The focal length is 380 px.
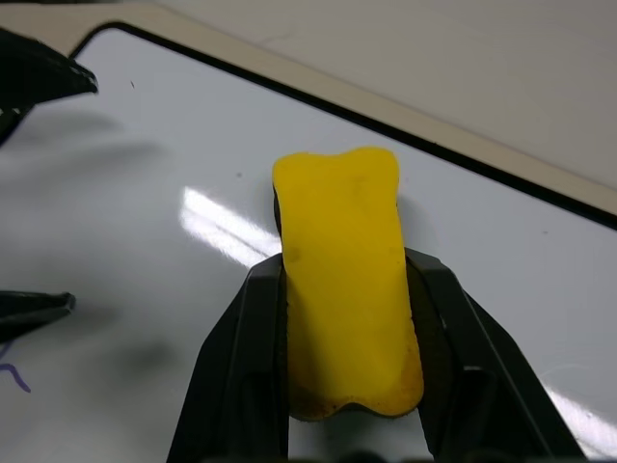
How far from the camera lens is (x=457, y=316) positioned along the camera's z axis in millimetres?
70

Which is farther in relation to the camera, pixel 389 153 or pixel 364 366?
pixel 389 153

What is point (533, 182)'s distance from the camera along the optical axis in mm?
117

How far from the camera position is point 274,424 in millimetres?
65

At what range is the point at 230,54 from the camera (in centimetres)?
15.2

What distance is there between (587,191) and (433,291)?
0.249ft

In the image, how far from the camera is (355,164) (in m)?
0.10

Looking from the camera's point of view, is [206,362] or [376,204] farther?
[376,204]

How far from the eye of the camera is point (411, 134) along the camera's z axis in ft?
0.42

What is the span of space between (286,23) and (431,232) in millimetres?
109

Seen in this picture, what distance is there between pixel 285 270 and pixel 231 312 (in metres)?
0.02

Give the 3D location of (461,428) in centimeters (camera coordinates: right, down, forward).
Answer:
(2.7, 3.4, 6.5)

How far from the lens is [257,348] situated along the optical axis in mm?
65

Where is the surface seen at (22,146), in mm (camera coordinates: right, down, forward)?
(-108, -33, 145)

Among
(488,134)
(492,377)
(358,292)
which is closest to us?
(492,377)

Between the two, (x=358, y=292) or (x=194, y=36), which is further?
(x=194, y=36)

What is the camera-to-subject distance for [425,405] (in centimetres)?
7.6

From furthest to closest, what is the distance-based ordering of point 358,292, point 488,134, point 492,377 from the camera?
point 488,134 > point 358,292 > point 492,377

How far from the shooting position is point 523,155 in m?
0.12

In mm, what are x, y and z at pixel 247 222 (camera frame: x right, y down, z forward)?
(-18, -3, 125)

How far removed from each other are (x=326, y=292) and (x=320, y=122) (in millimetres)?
71

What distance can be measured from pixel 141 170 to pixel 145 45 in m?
0.06

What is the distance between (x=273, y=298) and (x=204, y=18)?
140mm
